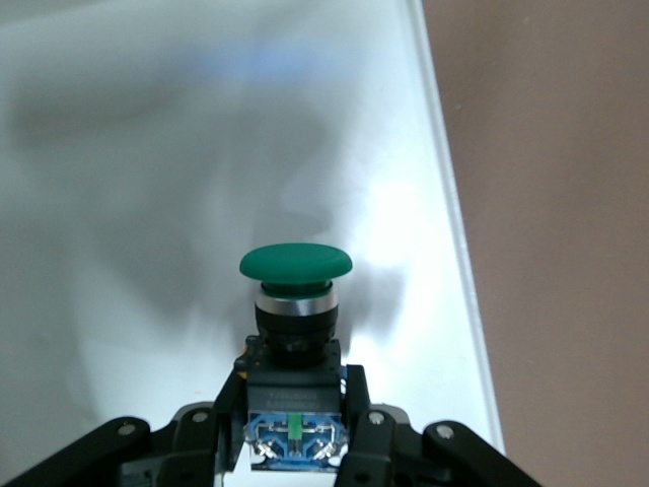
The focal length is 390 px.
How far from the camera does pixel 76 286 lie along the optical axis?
0.671ft

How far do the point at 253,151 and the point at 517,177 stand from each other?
0.16 metres

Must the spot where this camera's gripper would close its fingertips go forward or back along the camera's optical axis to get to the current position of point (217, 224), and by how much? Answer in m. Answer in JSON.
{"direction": "forward", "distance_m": 0.046}

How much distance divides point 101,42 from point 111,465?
196 mm

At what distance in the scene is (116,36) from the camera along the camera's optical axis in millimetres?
197

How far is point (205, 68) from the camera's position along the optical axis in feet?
0.66

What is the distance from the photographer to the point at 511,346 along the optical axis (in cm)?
26.6

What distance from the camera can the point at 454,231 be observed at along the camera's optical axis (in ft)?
0.75

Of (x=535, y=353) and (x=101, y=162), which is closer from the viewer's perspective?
(x=101, y=162)

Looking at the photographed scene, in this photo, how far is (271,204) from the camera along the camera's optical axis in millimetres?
214

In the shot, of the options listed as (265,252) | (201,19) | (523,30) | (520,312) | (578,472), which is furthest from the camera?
(578,472)

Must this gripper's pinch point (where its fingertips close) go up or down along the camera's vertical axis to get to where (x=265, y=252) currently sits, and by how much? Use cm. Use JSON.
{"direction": "up", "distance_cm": 5.7}

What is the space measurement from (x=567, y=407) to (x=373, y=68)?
10.39 inches

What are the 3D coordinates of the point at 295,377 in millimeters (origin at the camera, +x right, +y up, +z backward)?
(-11, -46, -135)

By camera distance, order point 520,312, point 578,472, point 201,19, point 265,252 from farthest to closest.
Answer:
1. point 578,472
2. point 520,312
3. point 201,19
4. point 265,252

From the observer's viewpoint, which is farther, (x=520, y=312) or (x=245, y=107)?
(x=520, y=312)

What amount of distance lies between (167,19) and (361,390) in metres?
0.20

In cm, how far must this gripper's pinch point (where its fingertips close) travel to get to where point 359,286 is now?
8.1

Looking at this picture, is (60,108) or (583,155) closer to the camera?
(60,108)

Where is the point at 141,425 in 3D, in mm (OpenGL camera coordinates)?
(-53, -52, -112)

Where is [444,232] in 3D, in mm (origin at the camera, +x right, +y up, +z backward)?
(69, 7, -232)

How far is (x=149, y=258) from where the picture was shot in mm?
207

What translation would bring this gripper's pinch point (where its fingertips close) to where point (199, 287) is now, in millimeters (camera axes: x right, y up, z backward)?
(-58, 37, -47)

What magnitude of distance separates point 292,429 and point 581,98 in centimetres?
25.2

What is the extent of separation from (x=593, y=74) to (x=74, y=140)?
300 mm

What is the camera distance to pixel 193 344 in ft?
0.70

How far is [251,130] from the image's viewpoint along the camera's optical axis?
208 mm
